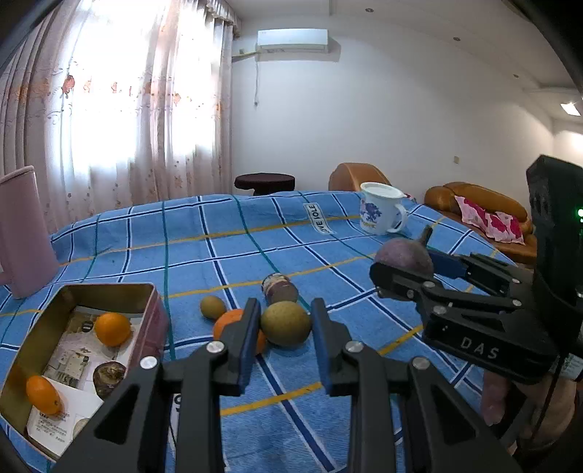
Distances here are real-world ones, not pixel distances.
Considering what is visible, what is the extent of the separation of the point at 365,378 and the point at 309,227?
0.409m

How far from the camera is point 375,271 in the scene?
147 mm

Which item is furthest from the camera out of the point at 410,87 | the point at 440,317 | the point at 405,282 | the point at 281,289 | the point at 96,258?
the point at 410,87

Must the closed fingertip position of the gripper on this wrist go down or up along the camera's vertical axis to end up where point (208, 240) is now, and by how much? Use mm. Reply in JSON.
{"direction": "up", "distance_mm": 50}

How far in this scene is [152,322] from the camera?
166 mm

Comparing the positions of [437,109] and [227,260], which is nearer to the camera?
[227,260]

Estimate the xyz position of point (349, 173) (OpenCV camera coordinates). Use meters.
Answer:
(0.441, -0.514, 1.419)

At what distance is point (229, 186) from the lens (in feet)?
7.886

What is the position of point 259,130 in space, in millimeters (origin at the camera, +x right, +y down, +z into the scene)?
(-298, -1374, 2305)

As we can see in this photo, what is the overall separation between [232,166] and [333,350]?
2713 millimetres

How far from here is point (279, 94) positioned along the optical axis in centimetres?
209.5

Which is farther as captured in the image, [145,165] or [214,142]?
[214,142]

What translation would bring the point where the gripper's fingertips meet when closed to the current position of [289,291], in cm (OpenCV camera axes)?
(0.5, 1.1, 10.7)

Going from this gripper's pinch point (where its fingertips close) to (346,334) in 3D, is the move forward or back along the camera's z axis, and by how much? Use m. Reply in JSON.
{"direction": "back", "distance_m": 0.043}

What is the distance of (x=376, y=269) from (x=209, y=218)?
1.140 ft

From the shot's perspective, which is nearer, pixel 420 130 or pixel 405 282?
pixel 405 282

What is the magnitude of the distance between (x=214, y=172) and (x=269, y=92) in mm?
1157

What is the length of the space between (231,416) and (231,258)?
0.242m

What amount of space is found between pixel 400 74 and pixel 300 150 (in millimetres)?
1641

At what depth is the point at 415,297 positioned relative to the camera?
11.4 centimetres

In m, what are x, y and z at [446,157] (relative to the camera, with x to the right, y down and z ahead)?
(2.053, -1.163, 2.100)

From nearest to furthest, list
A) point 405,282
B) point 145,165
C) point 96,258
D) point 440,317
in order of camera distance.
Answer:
point 440,317 → point 405,282 → point 96,258 → point 145,165

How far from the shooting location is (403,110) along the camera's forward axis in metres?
1.965

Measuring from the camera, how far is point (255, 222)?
1.430 ft

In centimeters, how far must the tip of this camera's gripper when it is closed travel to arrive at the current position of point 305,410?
8.9

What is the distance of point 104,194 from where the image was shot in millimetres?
889

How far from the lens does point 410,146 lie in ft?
7.031
